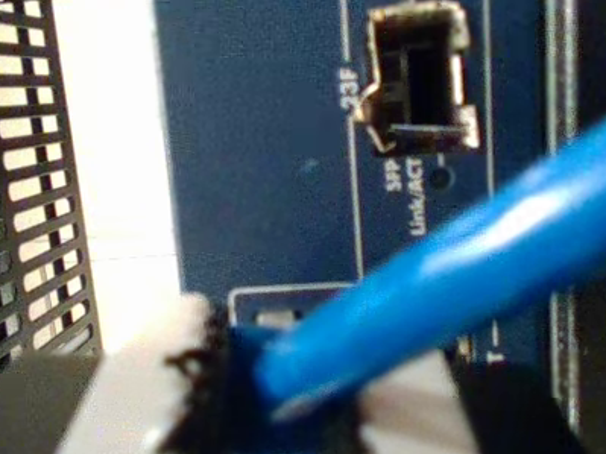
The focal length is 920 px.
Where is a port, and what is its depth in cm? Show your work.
Location: (415, 111)
Opposite edges: (405, 4), (420, 152)
Size in the image = sqrt((420 - 405)**2 + (152 - 4)**2) = 149 px
Actual size ~ 1.7 cm
Distance from the camera = focal length * actual size / size in the image = 920 * 1.7 / 149 = 10.5 cm
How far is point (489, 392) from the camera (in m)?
0.086
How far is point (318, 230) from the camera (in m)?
0.114
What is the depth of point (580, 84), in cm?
9.7
